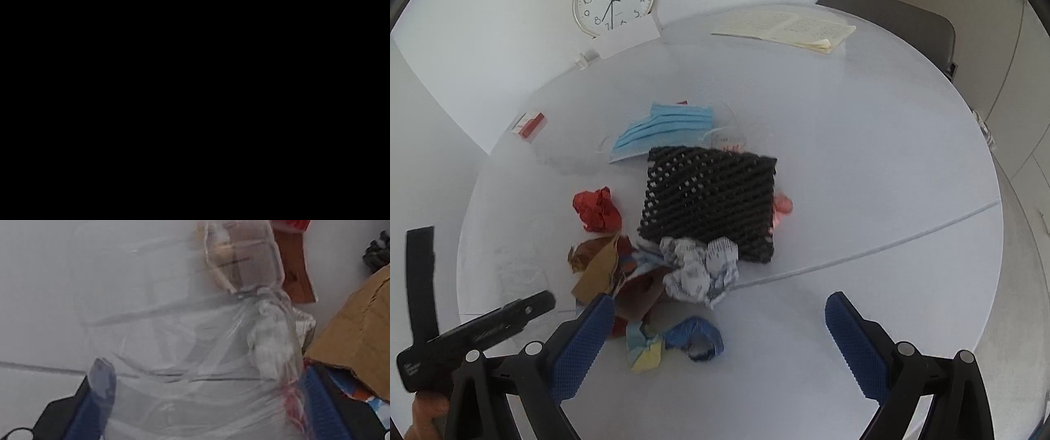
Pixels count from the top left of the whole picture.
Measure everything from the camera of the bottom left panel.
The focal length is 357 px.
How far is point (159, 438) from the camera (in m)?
0.10
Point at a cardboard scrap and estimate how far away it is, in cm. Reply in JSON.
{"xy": [375, 335], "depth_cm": 13.9}
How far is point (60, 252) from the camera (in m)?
0.18
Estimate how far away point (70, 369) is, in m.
0.16
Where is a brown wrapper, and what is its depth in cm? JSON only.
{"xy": [294, 266], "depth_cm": 19.4}
